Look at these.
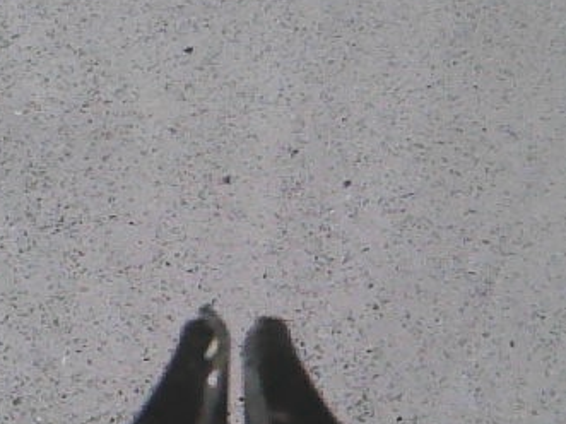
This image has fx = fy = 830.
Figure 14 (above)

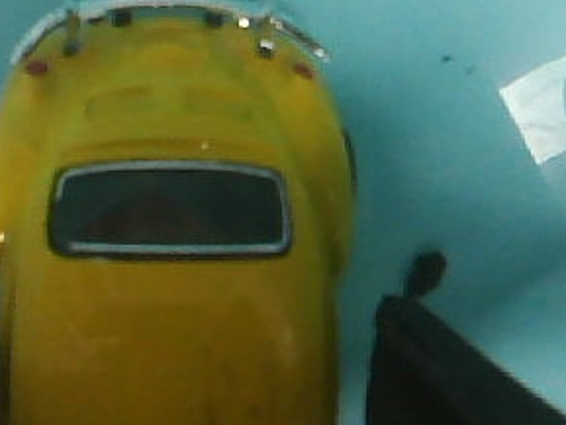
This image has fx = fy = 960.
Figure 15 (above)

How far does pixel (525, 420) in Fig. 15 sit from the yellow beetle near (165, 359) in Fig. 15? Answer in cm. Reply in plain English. I'd say 3.4 centimeters.
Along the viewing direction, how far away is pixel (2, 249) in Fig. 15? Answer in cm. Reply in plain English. 11.0 centimeters from the camera.
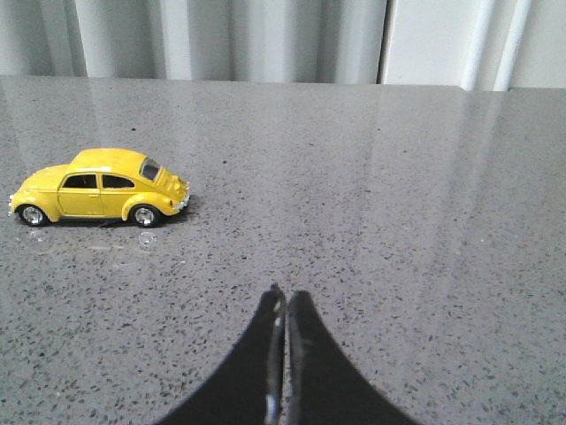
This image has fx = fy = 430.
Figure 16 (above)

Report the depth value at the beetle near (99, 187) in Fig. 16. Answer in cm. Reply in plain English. The camera is 27.2 centimeters from the beetle near (99, 187) in Fig. 16.
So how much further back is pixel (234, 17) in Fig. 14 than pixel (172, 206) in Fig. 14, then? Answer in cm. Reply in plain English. Pixel (234, 17) in Fig. 14 is farther by 7.3 centimeters.
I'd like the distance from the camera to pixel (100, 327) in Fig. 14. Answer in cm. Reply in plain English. I'd say 37.1 centimeters.
